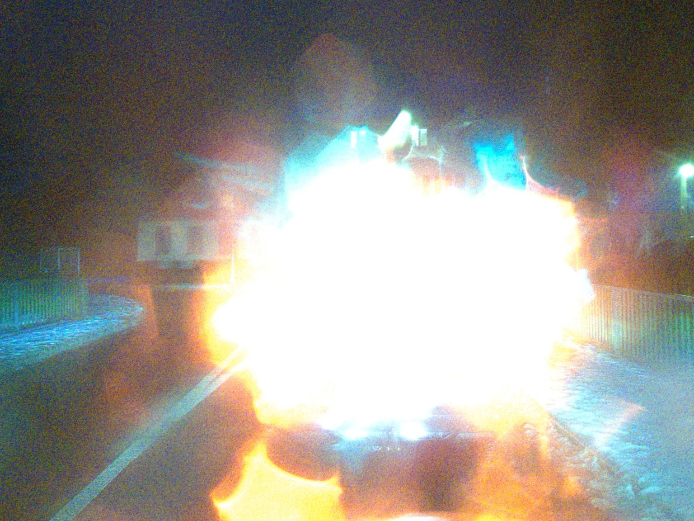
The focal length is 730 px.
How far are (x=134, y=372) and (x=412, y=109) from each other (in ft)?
138

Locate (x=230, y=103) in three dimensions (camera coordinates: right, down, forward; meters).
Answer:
(-12.08, -15.53, 76.11)

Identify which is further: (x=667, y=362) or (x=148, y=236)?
(x=148, y=236)

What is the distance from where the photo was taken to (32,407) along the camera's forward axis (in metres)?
7.81

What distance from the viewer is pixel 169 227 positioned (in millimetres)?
51091

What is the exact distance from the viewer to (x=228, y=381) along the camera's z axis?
9024 mm

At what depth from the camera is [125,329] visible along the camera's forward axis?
51.9 ft

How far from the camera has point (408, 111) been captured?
162ft

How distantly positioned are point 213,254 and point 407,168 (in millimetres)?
14362

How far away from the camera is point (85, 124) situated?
67.4 metres

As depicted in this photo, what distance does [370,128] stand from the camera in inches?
1953

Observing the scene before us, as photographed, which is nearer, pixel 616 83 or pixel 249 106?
pixel 616 83

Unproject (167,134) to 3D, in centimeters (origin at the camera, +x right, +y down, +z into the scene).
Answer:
(-1672, -1119, 6861)

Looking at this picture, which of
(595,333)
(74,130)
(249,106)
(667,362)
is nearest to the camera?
(667,362)

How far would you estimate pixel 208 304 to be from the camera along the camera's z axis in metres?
50.4

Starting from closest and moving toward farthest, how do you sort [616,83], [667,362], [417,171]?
[667,362]
[616,83]
[417,171]

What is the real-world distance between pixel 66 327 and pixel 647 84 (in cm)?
1180

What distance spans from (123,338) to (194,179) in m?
56.1

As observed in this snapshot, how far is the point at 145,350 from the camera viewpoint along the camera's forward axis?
40.1 feet

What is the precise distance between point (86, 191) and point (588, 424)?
64.8 m

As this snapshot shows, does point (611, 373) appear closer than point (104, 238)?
Yes

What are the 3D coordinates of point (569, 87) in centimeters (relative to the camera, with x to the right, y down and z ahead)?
(387, -286, 1251)

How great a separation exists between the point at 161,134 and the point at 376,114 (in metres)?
25.5
